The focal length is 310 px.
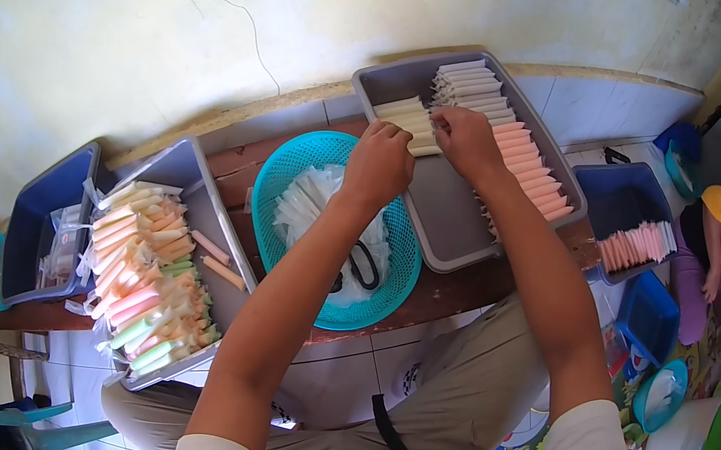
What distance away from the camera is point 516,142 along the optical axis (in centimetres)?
49.0

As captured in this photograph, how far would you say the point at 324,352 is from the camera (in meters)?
0.772

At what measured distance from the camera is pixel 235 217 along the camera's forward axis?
60.4cm

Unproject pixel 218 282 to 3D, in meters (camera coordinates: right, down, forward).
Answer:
(-0.253, 0.104, 0.502)

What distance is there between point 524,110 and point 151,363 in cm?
75.9

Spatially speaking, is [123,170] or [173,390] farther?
[123,170]

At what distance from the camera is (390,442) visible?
0.397 metres

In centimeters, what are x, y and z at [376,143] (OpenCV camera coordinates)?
(2.1, -10.4, 38.3)

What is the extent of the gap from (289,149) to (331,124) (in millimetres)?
201

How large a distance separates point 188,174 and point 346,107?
1.211 ft

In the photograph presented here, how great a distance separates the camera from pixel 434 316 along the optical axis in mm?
493

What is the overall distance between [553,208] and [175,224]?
26.35 inches

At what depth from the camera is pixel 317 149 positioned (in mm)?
511

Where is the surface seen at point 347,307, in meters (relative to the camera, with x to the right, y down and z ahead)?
(-0.018, 0.125, 0.454)

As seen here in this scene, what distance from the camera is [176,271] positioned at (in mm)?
471

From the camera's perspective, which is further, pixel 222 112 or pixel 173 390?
pixel 222 112

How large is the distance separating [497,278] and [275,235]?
1.275ft

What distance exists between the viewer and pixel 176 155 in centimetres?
52.6

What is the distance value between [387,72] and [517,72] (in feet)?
1.207

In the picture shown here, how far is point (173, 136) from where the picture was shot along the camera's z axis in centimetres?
58.9
